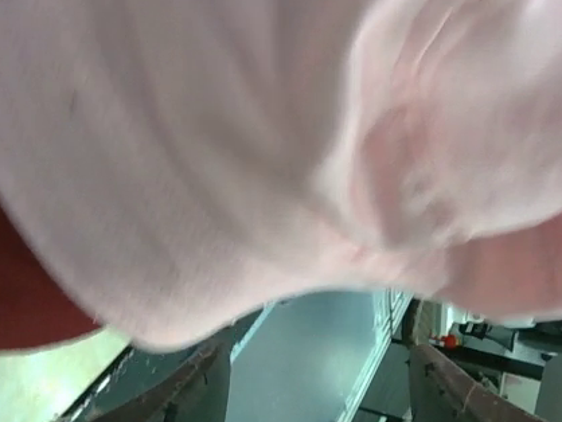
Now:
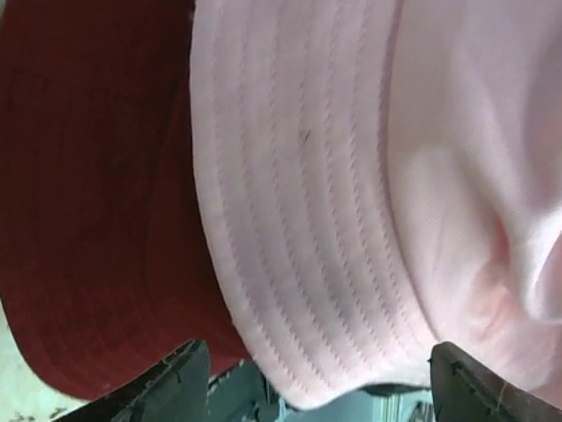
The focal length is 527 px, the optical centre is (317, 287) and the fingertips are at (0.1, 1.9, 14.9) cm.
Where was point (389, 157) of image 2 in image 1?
[161, 114]
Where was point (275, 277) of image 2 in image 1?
[92, 242]
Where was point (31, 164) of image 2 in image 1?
out of view
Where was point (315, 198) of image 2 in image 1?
[104, 163]
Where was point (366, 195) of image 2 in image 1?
[154, 155]
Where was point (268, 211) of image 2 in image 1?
[62, 182]
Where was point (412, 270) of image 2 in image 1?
[229, 221]
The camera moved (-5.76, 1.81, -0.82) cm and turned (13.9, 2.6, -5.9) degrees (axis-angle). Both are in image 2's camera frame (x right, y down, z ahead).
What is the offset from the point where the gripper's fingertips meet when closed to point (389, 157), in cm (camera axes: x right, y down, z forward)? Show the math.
Match in image 1: (161, 114)
Lens distortion: small
Without the rotation = (161, 114) rotated by (-13.9, -2.6, 5.9) degrees = (155, 231)
Parallax in x = 155 - 389 = -234 px
Pixels from centre = 155 - 317 = -162 px
Depth = (focal length · move right - pixels from centre · move ahead) / parallax = (527 · (-5.76) - (-162) · (-0.82)) / (-234) = (-3035.52 - 132.84) / (-234) = -3168.36 / (-234) = 13.5 cm
Right of the camera = (x - centre x) · depth / focal length = (389 - 317) · 13.5 / 527 = 1.8 cm
Down from the camera = (y - centre y) · depth / focal length = (157 - 287) · 13.5 / 527 = -3.3 cm
From the fingertips = (right, down, depth) - fingertips = (1.8, -3.3, 13.5) - (0.1, 1.9, 14.9) = (1.7, -5.2, -1.4) cm
Between the fingers? no
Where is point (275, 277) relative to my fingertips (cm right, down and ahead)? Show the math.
Match in image 1: (92, 242)
Lens distortion: small
Without the rotation = (92, 242) rotated by (-13.9, -2.6, 5.9) degrees = (62, 346)
Parallax in x = 62 - 275 = -213 px
Pixels from centre = 62 - 317 = -255 px
Depth = (focal length · move right - pixels from centre · move ahead) / parallax = (527 · (-5.76) - (-255) · (-0.82)) / (-213) = (-3035.52 - 209.1) / (-213) = -3244.62 / (-213) = 15.2 cm
Right of the camera = (x - centre x) · depth / focal length = (275 - 317) · 15.2 / 527 = -1.2 cm
Down from the camera = (y - centre y) · depth / focal length = (277 - 287) · 15.2 / 527 = -0.3 cm
From the fingertips = (right, down, depth) - fingertips = (-1.2, -0.3, 15.2) - (0.1, 1.9, 14.9) = (-1.3, -2.2, 0.3) cm
Between the fingers? no
